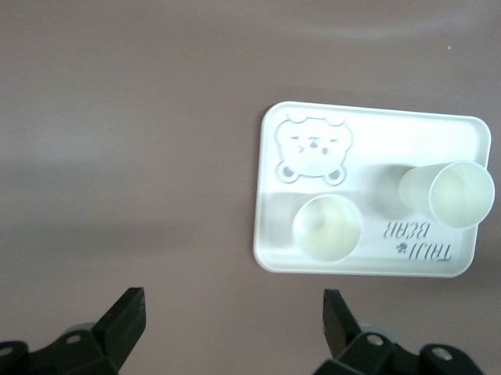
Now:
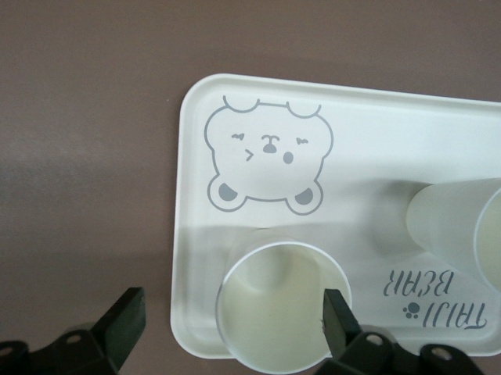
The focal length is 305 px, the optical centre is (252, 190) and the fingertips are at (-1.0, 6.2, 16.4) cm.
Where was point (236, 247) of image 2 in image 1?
[293, 205]
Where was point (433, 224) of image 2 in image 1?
[412, 190]
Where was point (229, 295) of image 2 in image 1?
[289, 234]
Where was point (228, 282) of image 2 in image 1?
[289, 226]
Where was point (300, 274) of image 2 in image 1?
[332, 222]
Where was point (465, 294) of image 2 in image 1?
[437, 238]
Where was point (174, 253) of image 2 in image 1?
[256, 209]
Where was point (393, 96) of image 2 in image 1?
[390, 112]
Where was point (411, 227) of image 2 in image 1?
[401, 194]
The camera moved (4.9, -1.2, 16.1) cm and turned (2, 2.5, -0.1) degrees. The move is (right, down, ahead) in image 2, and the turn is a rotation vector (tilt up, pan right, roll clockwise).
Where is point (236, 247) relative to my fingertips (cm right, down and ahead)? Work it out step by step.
Same point in image 1: (293, 205)
Lens distortion: small
Without the rotation = (293, 205) rotated by (-2, -2.5, 0.1) degrees = (280, 216)
Disparity in x = 280 − 236 = 44 px
Pixels from centre = 280 − 252 = 28 px
Depth = (focal length × move right − pixels from centre × move ahead) / disparity = (305 × 4.9 − 28 × 16.1) / 44 = (1494.5 − 450.8) / 44 = 1043.7 / 44 = 23.7 cm
Right of the camera = (x − centre x) × depth / focal length = (236 − 252) × 23.7 / 305 = -1.2 cm
Down from the camera = (y − centre y) × depth / focal length = (247 − 190) × 23.7 / 305 = 4.4 cm
Offset = (right, down, depth) − fingertips = (-1.2, 4.4, 23.7) − (-1.0, 6.2, 16.4) = (-0.2, -1.8, 7.3) cm
Between the fingers? no
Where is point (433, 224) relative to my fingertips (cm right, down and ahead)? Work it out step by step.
Same point in image 1: (412, 190)
Lens distortion: small
Without the rotation = (412, 190) rotated by (-2, -2.5, 0.1) degrees = (395, 201)
Disparity in x = 395 − 433 = -38 px
Pixels from centre = 395 − 252 = 143 px
Depth = (focal length × move right − pixels from centre × move ahead) / disparity = (305 × 4.9 − 143 × 16.1) / (-38) = (1494.5 − 2302.3) / (-38) = -807.8 / (-38) = 21.3 cm
Right of the camera = (x − centre x) × depth / focal length = (433 − 252) × 21.3 / 305 = 12.6 cm
Down from the camera = (y − centre y) × depth / focal length = (224 − 190) × 21.3 / 305 = 2.4 cm
Offset = (right, down, depth) − fingertips = (12.6, 2.4, 21.3) − (-1.0, 6.2, 16.4) = (13.6, -3.8, 4.9) cm
Between the fingers? no
